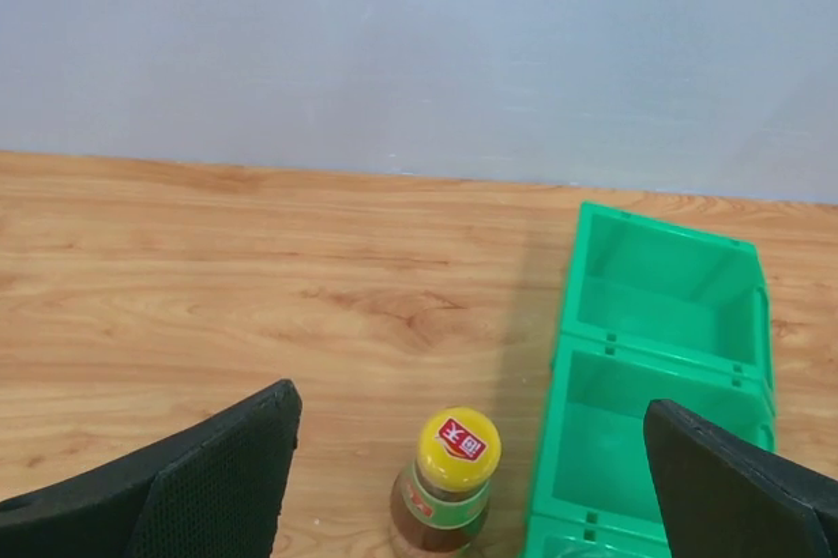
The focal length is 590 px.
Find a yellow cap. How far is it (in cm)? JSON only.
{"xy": [461, 448], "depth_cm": 23.1}
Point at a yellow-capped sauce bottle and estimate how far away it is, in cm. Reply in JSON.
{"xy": [440, 489], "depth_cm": 23.5}
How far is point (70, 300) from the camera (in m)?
0.437
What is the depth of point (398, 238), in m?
0.506
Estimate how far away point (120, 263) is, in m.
0.457
